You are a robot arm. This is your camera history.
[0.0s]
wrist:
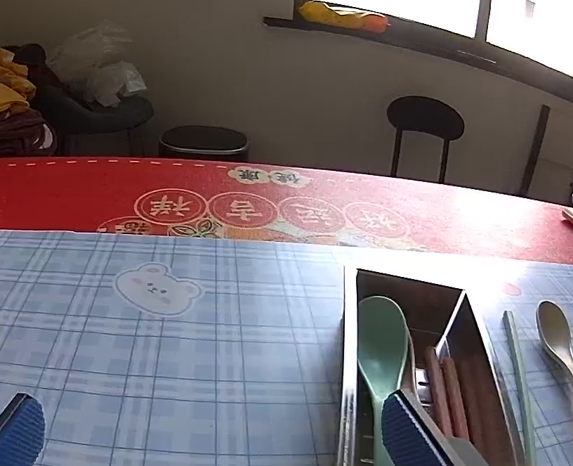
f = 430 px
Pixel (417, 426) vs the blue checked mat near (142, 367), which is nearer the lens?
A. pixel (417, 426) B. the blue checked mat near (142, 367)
A

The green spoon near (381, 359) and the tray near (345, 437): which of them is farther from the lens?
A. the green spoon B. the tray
A

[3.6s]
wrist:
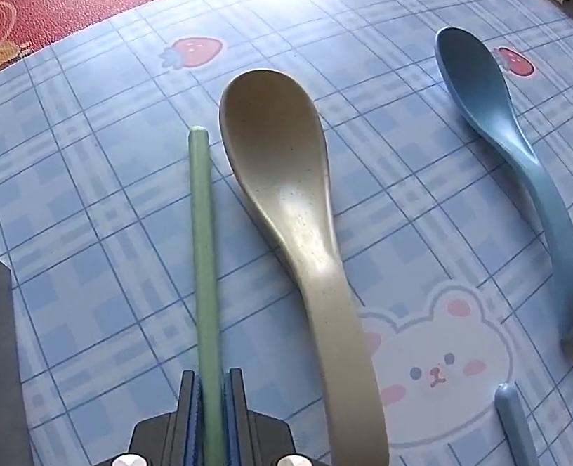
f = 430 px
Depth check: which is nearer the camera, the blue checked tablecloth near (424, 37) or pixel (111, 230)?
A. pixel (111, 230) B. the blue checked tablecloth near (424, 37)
A

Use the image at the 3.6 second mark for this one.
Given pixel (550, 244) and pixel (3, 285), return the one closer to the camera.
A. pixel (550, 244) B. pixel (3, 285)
B

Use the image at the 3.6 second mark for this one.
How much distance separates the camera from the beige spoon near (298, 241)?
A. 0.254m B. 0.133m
B

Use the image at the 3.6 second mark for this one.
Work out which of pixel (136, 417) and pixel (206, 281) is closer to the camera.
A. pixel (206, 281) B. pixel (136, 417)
B

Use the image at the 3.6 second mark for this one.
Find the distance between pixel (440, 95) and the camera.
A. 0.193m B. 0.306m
A

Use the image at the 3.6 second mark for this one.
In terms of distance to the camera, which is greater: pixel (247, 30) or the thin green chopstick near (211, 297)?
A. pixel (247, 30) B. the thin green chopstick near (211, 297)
A

